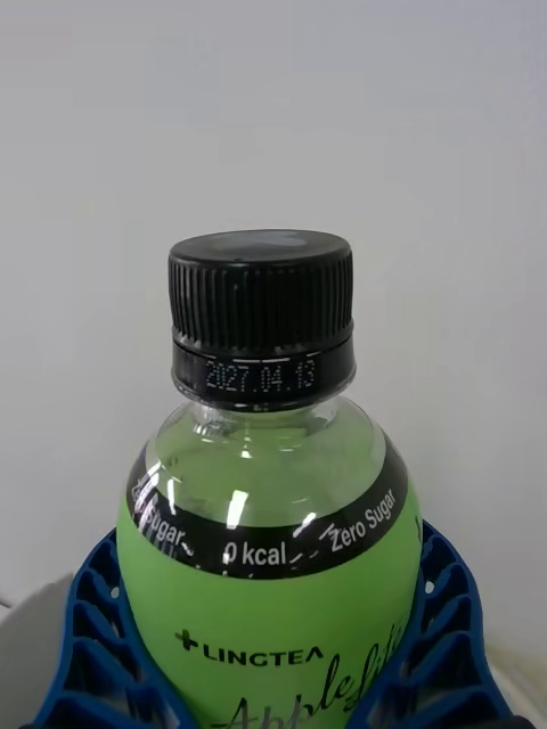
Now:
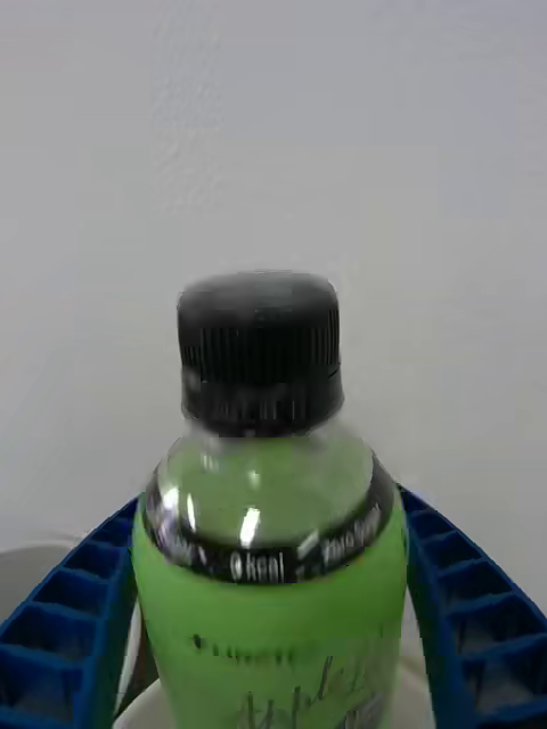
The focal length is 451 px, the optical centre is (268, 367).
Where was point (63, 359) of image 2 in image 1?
[135, 393]
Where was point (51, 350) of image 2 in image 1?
[125, 386]
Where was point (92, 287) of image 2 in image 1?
[156, 331]
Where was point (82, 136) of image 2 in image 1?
[139, 209]
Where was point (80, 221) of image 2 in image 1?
[142, 278]
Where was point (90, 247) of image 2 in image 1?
[152, 298]
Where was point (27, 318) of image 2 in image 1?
[103, 361]
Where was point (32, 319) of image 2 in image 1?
[107, 362]
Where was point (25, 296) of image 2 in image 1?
[101, 343]
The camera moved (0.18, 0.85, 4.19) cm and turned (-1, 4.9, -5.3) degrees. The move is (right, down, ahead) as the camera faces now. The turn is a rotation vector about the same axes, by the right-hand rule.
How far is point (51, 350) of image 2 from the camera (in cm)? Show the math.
Same point in image 1: (125, 386)
Lens distortion: small
Without the rotation = (125, 386) rotated by (1, -4.9, 5.3) degrees = (81, 363)
Parallax in x = 81 - 51 = 30 px
Pixels from centre = 81 - 268 = -187 px
Depth = (focal length * move right - pixels from centre * move ahead) / parallax = (451 * 0.18 - (-187) * 4.19) / 30 = (81.18 - (-783.53)) / 30 = 864.71 / 30 = 28.8 cm
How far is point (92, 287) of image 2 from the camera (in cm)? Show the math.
Same point in image 1: (156, 331)
Lens distortion: small
Without the rotation = (156, 331) rotated by (1, -4.9, 5.3) degrees = (118, 310)
Parallax in x = 118 - 92 = 26 px
Pixels from centre = 118 - 268 = -150 px
Depth = (focal length * move right - pixels from centre * move ahead) / parallax = (451 * 0.18 - (-150) * 4.19) / 26 = (81.18 - (-628.5)) / 26 = 709.68 / 26 = 27.3 cm
